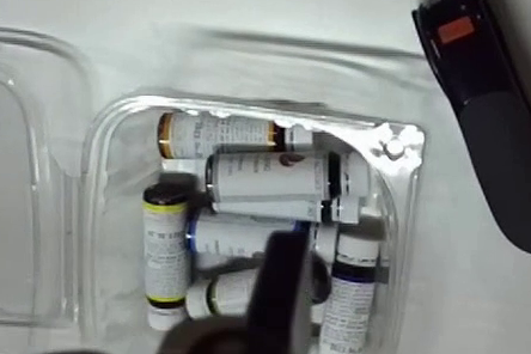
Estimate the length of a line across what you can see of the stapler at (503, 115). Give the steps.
Actual size ≈ 3.2 cm
Endpoints: (462, 133), (530, 104)
Size in the image = √((530 − 462)² + (133 − 104)²) = 74 px
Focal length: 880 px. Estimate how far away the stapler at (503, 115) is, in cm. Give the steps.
Distance = focal length × actual size / size in the image = 880 × 3.2 / 74 = 38.1 cm
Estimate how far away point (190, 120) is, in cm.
43.3
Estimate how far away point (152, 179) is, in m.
0.46
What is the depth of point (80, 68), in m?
0.45
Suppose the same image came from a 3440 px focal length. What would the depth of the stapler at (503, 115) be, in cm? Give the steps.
Distance = focal length × actual size / size in the image = 3440 × 3.2 / 74 = 148.8 cm
